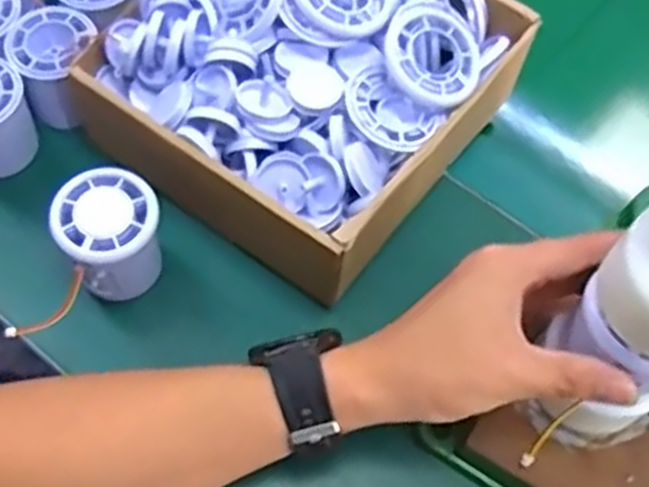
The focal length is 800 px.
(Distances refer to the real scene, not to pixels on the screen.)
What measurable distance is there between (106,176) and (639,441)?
31.0 centimetres

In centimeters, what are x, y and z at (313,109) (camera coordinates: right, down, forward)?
(-0.8, -7.2, 44.6)

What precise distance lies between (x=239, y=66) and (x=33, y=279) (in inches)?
6.71

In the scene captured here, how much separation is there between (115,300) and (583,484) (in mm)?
269

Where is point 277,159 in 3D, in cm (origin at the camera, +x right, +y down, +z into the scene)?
(-2.7, -4.4, 43.6)

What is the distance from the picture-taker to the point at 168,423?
374 millimetres

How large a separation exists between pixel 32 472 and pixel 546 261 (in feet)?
0.835

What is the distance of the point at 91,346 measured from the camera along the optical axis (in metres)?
0.457

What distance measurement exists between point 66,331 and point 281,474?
15.1cm

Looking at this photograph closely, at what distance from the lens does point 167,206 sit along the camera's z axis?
0.466 meters

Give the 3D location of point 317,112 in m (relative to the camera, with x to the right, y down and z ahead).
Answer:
(-0.006, -0.070, 0.445)

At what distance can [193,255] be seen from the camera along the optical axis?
0.475 metres

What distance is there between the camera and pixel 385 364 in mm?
372

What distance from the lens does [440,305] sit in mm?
373

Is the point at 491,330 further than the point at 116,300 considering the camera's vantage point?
No

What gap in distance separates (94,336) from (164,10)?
0.189 meters

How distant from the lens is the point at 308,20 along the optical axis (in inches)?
18.03

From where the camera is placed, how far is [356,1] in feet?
1.515

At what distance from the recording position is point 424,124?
0.457 meters
